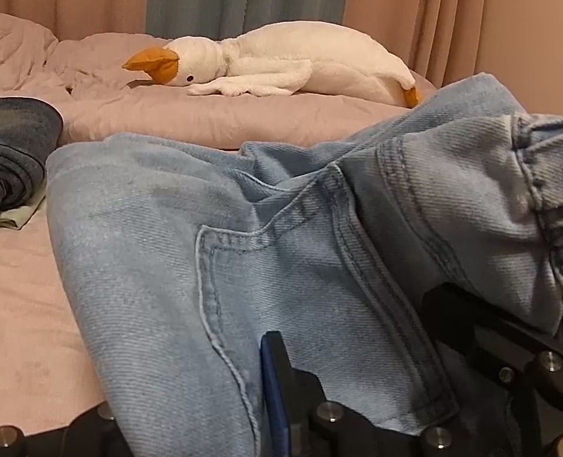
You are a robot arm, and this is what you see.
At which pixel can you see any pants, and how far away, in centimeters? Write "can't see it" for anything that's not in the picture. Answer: [226, 249], 13.4 centimetres
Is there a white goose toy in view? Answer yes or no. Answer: Yes.
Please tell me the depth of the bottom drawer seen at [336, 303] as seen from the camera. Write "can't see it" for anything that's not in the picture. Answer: can't see it
